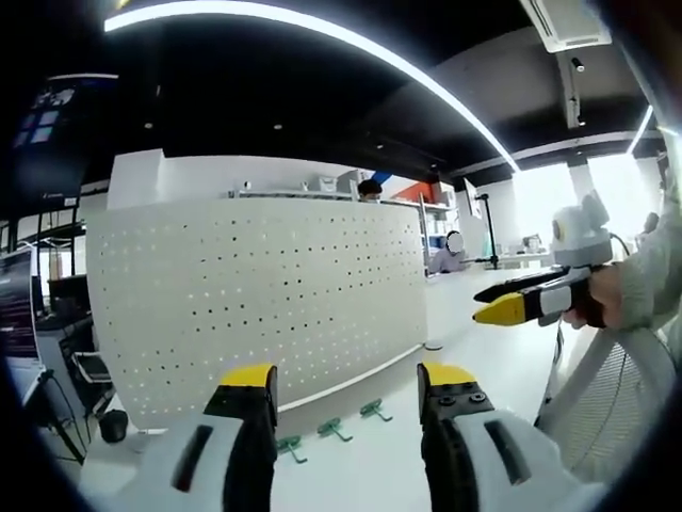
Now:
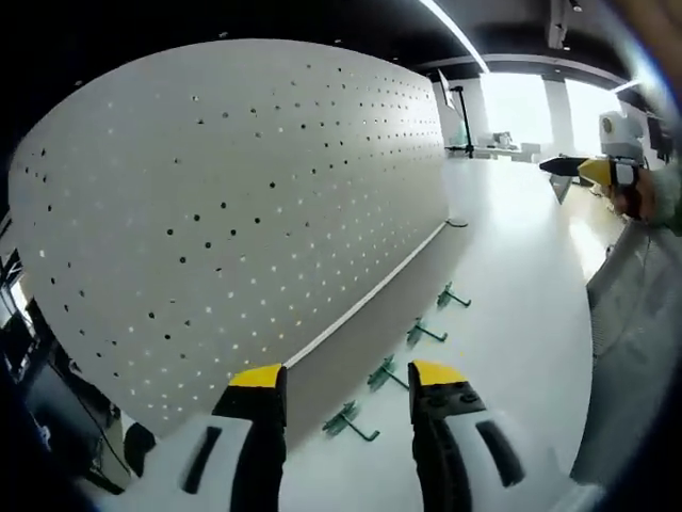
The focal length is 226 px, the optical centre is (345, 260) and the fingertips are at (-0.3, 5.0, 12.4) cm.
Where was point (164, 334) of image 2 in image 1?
[176, 364]
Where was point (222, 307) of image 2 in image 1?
[215, 364]
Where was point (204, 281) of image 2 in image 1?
[209, 344]
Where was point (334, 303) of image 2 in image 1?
[305, 384]
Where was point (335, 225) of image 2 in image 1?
[310, 332]
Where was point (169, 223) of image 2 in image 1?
[195, 307]
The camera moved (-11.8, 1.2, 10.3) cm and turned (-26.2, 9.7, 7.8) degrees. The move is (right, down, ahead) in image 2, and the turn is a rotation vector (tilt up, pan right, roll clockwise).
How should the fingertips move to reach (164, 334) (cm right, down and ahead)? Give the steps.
Same point in image 1: (176, 364)
Lens distortion: too large to triangulate
Estimated depth ≈ 14.3 cm
Right of the camera ≈ -15.9 cm
Down from the camera ≈ 6.5 cm
Offset = (right, down, depth) - fingertips = (-15.9, 6.5, 14.3) - (-0.3, 5.0, 12.4) = (-15.6, 1.5, 1.9) cm
Between the fingers? no
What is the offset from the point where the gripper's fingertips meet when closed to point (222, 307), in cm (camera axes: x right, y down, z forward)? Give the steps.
Same point in image 1: (215, 364)
Lens distortion: too large to triangulate
Estimated depth ≈ 18.3 cm
Right of the camera ≈ -11.3 cm
Down from the camera ≈ 4.3 cm
Offset = (right, down, depth) - fingertips = (-11.3, 4.3, 18.3) - (-0.3, 5.0, 12.4) = (-11.0, -0.7, 5.9) cm
Between the fingers? no
